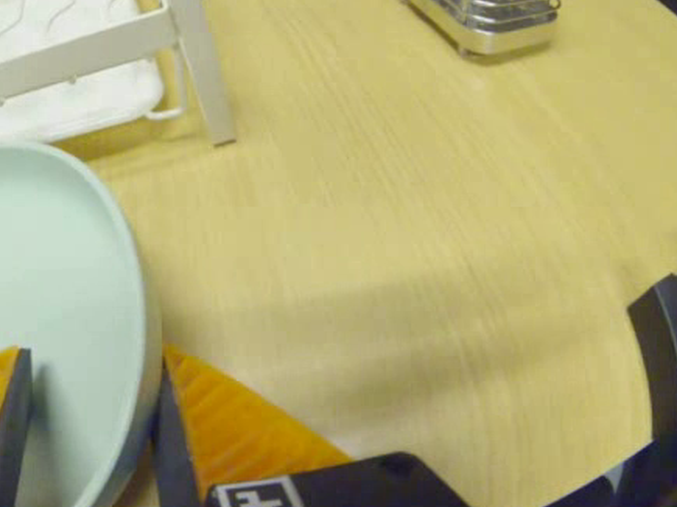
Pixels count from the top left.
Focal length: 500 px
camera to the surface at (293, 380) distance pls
15.7cm.
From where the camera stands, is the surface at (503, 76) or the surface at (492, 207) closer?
The surface at (492, 207).
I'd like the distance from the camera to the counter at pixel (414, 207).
20.0cm.
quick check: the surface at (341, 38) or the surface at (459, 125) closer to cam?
The surface at (459, 125).
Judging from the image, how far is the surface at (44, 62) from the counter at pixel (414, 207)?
15.4cm.
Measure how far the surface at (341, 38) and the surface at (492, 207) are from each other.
15.3cm.
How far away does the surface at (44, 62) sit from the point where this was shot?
13.9cm.
